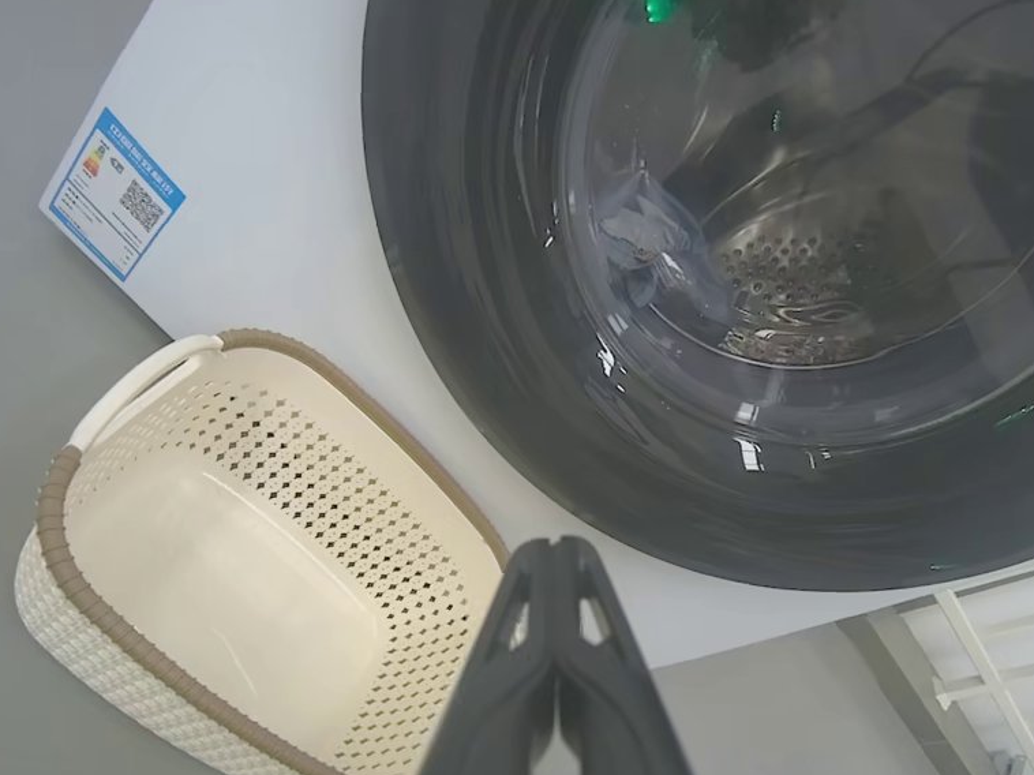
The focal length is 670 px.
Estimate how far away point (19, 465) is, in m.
0.41
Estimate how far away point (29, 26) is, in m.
0.53
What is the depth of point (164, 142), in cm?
40.2
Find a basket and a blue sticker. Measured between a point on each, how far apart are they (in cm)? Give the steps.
Basket: pixel (262, 560), depth ~ 51.1 cm
Blue sticker: pixel (116, 198), depth ~ 43.5 cm
Offset in the image plane ~ 26.1 cm
Depth offset = 51.1 - 43.5 = 7.6 cm
Distance = sqrt(offset in the image plane**2 + depth offset**2) = sqrt(26.1**2 + 7.6**2) = 27.2 cm
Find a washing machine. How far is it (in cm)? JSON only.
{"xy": [875, 277], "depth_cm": 37.9}
